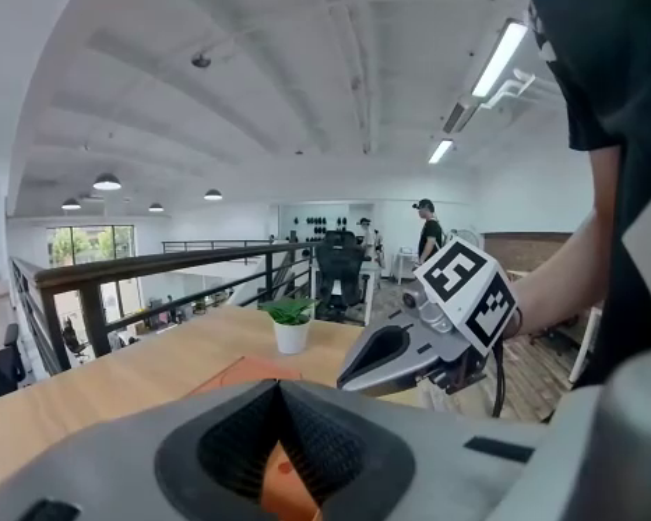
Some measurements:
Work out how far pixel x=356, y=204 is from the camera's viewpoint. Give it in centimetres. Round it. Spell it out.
five hundred ninety-two centimetres
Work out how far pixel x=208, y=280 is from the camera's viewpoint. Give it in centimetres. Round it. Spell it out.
five hundred twenty-four centimetres
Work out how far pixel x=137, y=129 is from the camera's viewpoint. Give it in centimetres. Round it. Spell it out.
two hundred eighty-two centimetres
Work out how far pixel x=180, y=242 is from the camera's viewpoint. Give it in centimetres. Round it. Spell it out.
five hundred seventy-eight centimetres
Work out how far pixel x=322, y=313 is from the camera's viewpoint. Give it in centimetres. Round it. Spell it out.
two hundred seventy-four centimetres
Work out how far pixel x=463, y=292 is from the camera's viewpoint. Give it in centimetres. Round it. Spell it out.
seventeen centimetres
